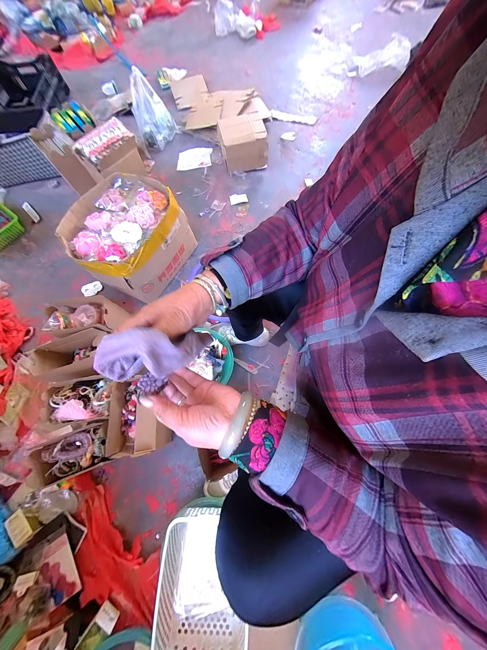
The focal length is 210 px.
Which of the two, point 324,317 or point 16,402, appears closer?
point 324,317

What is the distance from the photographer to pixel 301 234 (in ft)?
1.02

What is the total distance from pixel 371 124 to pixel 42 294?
1293mm

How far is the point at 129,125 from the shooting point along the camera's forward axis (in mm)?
1463

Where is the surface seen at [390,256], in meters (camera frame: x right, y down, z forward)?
(0.108, -0.050, 0.151)

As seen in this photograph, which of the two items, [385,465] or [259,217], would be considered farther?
[259,217]

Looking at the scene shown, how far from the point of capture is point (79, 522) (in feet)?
2.03

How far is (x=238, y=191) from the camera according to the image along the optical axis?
1.11 metres

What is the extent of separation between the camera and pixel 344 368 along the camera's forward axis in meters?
0.21

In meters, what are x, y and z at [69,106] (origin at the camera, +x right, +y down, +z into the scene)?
(-0.964, -1.213, 1.143)

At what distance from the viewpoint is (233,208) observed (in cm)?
106.1

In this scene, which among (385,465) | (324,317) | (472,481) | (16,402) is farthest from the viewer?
(16,402)

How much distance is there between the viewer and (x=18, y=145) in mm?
1098

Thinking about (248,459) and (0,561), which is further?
(0,561)

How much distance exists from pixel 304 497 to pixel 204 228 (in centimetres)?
107.3

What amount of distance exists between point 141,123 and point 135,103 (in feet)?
0.28

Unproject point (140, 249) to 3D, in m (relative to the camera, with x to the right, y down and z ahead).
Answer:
(-0.333, -0.243, 0.663)

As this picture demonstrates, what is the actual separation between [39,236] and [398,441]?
1.60 metres

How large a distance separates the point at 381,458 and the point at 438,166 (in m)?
0.23

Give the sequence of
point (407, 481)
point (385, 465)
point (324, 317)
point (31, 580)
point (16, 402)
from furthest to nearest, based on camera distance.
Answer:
point (16, 402), point (31, 580), point (324, 317), point (385, 465), point (407, 481)

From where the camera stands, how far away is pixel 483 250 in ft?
0.39

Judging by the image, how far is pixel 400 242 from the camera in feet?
0.48

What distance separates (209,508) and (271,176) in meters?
1.46
